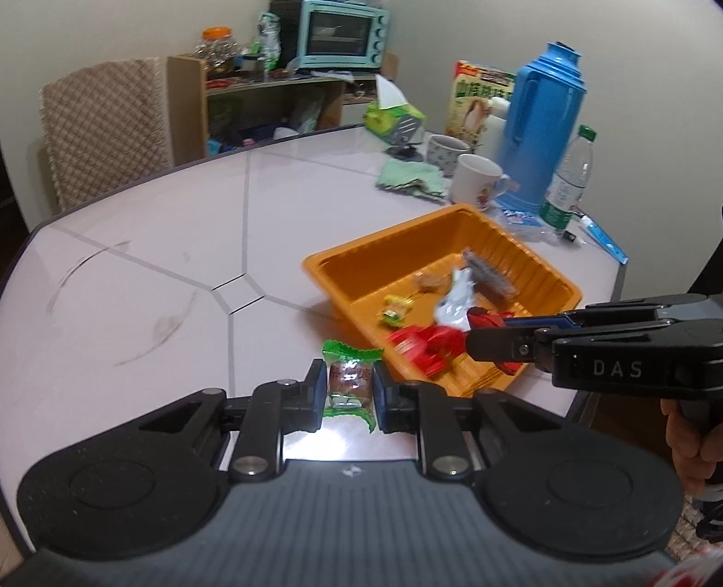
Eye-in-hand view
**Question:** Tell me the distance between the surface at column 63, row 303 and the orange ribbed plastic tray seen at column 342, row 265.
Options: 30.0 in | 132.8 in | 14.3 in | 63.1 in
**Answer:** 14.3 in

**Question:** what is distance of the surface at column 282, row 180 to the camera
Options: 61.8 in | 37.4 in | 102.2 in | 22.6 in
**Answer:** 22.6 in

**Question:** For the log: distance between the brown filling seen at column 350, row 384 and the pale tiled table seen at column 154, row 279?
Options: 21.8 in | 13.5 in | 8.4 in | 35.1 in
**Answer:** 13.5 in

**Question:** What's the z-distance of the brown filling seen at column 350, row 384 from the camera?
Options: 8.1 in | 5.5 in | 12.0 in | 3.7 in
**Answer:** 5.5 in

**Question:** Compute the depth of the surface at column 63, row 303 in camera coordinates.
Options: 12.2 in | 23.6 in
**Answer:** 12.2 in

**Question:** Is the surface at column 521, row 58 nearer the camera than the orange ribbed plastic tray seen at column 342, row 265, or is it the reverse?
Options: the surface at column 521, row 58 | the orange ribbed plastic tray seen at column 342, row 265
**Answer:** the orange ribbed plastic tray seen at column 342, row 265

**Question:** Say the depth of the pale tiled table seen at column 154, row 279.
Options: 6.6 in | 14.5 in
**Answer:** 14.5 in

